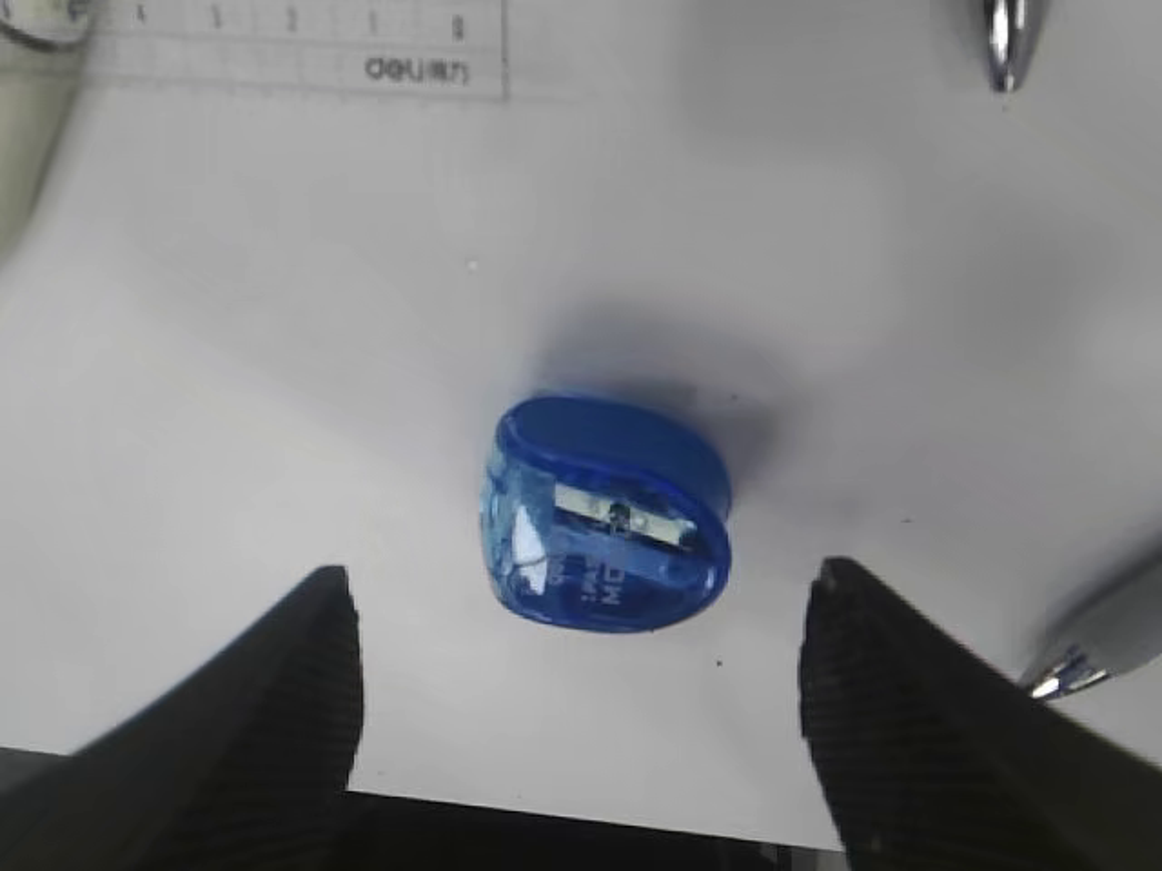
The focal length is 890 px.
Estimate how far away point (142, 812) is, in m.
0.065
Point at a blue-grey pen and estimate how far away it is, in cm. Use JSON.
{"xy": [1112, 636], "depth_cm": 14.5}
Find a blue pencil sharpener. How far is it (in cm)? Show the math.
Location: (607, 498)
Endpoints: (481, 511), (724, 517)
Apparent size = sqrt((724 - 481)**2 + (517 - 511)**2) = 243 px
Physical size ~ 3.9 cm
Depth = focal length * physical size / apparent size = 890 * 3.9 / 243 = 14.3 cm
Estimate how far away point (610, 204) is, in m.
0.126
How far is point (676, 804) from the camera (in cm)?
20.2
